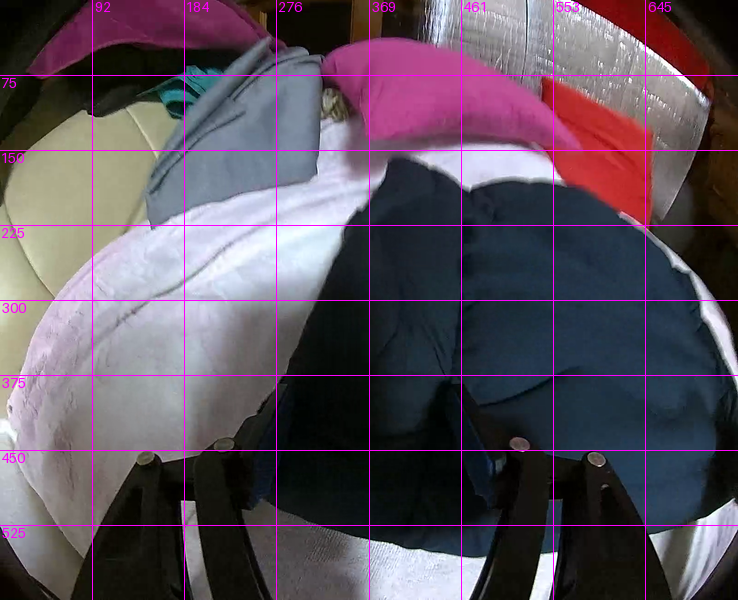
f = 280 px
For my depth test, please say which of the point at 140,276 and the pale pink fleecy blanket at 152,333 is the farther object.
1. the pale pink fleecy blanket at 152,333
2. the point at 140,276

2

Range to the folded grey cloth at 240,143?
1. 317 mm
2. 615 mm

1

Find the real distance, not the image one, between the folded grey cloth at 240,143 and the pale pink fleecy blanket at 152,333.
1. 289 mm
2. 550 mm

1

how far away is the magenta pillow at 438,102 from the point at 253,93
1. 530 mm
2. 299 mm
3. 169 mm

2

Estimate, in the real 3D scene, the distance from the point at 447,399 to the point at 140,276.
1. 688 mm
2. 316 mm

2

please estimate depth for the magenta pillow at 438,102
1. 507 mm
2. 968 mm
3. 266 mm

3

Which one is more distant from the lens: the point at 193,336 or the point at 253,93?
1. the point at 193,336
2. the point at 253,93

2

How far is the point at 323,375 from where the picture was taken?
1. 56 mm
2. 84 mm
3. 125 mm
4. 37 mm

3

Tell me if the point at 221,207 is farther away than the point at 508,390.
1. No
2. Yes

2

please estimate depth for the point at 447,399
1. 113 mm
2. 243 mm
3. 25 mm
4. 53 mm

1

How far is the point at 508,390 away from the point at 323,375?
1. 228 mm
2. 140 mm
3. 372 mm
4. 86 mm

4

